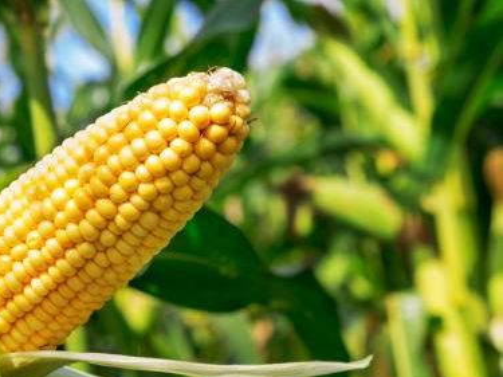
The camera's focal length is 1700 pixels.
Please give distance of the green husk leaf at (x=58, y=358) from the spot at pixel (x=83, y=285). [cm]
~4.0 centimetres.
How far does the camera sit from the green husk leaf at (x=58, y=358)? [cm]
~67.0 centimetres.
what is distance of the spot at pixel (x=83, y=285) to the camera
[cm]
~69.6 centimetres.
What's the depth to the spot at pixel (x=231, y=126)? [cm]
~65.2 centimetres.
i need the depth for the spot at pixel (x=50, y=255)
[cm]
~69.2 centimetres.
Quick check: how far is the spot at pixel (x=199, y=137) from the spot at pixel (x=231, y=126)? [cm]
~1.3 centimetres.
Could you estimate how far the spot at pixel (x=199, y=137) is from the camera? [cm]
~65.0 centimetres.
